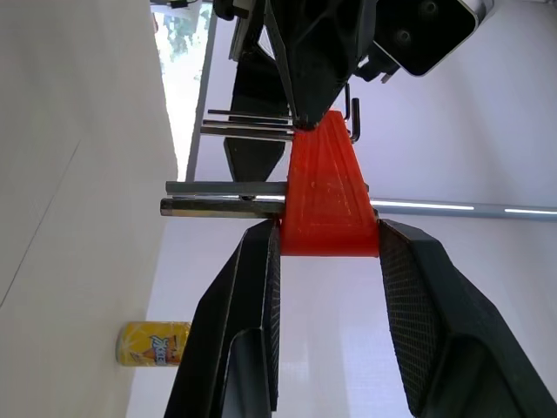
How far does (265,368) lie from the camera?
2.43 inches

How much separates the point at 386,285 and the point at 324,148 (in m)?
0.051

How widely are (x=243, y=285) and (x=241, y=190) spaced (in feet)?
0.168

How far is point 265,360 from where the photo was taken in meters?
0.061

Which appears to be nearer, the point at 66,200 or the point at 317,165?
the point at 317,165

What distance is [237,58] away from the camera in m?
0.164

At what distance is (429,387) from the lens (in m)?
0.065

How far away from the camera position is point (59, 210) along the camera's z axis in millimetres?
307

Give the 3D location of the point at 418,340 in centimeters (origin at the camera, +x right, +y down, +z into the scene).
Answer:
(2.9, 2.6, 6.8)

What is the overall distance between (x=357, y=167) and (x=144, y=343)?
0.390 metres

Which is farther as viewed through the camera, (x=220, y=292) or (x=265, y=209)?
(x=265, y=209)

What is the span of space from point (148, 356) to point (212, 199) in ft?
1.207

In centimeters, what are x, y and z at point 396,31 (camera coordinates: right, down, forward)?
(5.2, -7.5, 14.5)

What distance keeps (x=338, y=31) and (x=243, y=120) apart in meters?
0.072

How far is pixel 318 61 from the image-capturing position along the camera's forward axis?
92 millimetres

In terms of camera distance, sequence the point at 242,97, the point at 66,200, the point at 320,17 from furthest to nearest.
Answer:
the point at 66,200 → the point at 242,97 → the point at 320,17

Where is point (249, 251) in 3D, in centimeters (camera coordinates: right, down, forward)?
(-0.6, 1.0, 7.8)

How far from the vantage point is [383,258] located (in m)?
0.090

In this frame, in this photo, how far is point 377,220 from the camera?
99 mm

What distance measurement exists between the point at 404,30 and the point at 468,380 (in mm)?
136

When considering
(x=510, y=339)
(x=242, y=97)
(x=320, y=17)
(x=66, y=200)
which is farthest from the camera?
(x=66, y=200)

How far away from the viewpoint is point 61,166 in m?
0.309

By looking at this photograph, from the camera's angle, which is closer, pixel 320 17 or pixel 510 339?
pixel 510 339
